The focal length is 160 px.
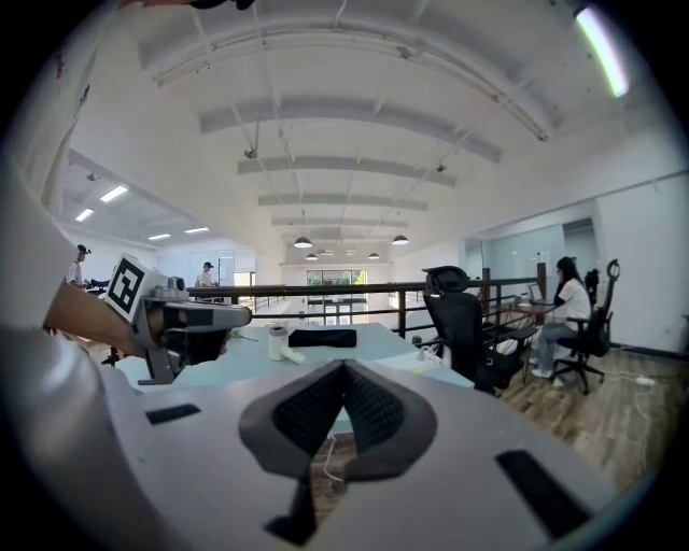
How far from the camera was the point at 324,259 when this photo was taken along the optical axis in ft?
20.59

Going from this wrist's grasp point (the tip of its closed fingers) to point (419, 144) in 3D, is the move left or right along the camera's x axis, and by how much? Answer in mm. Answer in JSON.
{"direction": "right", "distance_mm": 1452}

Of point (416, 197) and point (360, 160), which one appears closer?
point (360, 160)

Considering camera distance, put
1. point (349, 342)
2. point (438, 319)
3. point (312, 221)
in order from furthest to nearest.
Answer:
point (312, 221) → point (438, 319) → point (349, 342)

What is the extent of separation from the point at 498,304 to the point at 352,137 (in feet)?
11.90

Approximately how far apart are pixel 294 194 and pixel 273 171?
1219 millimetres

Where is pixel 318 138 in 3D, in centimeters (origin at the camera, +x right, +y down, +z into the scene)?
(-57.1, -265.3, 252.2)

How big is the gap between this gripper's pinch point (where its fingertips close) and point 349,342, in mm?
650

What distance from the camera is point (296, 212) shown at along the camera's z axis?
5.34 m

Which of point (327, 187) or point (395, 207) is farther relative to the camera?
point (395, 207)

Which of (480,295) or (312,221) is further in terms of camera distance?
(312,221)

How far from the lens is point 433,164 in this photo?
3.17 metres

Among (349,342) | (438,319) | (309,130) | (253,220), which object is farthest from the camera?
(253,220)

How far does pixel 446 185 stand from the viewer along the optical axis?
3.75m

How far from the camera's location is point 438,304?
0.94 meters

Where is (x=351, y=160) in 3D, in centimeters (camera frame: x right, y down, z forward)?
(8.0, -267.5, 327.3)

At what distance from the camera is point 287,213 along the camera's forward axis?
5330 millimetres

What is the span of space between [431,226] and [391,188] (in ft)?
6.70

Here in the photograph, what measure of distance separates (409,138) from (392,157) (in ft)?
2.26

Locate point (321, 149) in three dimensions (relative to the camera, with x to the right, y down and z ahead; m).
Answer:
(-0.554, -2.661, 2.841)

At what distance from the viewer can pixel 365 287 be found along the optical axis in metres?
1.32

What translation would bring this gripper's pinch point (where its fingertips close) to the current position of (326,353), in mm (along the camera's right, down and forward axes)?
(-80, 261, 519)

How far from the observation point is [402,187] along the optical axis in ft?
14.06

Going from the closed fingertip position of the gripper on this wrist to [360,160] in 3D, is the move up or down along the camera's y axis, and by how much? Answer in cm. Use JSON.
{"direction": "up", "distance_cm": 272.5}

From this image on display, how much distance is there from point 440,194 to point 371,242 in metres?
3.15

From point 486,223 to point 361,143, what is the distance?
10.959ft

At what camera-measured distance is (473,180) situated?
323.9cm
